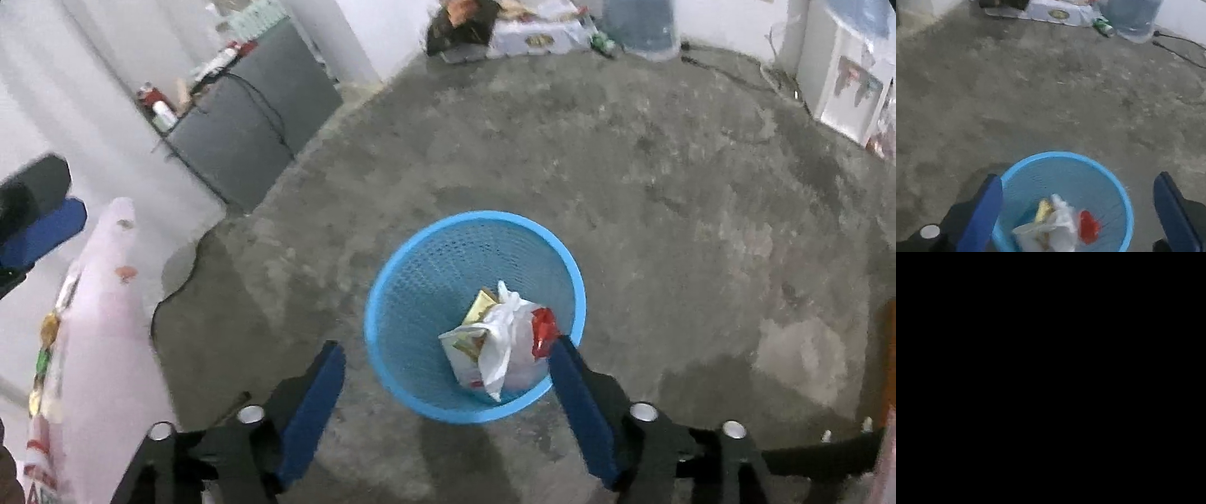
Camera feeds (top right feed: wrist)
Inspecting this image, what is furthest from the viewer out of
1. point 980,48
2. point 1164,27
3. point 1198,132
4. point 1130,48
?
point 1164,27

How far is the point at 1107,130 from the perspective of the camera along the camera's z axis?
85.8 centimetres

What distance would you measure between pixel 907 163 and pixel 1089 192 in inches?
19.84

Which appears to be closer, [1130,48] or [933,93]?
[933,93]

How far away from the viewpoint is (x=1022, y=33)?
1122mm

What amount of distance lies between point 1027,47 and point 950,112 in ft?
1.401

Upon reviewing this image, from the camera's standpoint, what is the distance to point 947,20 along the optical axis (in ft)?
3.709

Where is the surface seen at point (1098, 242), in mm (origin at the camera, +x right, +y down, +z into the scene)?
(94, 246, 529)

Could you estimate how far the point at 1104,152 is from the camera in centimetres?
80.5

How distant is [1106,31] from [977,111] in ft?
2.303

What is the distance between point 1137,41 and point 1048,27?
16.96 inches

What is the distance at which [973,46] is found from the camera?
103.0 centimetres

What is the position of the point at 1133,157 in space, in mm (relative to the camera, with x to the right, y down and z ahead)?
(250, 97, 805)

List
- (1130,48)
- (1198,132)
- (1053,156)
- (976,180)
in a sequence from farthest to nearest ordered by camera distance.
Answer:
(1130,48), (1198,132), (976,180), (1053,156)

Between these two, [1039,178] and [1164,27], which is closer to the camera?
[1039,178]

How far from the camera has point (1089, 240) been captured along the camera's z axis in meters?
0.548

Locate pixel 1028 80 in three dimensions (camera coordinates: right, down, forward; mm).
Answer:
(-80, -157, 949)

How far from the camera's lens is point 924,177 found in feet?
2.230

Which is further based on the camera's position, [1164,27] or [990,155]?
[1164,27]

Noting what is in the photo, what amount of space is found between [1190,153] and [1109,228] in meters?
0.496

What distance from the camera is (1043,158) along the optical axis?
521mm

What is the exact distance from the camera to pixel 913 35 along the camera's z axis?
40.83 inches

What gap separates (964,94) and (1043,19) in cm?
55.3
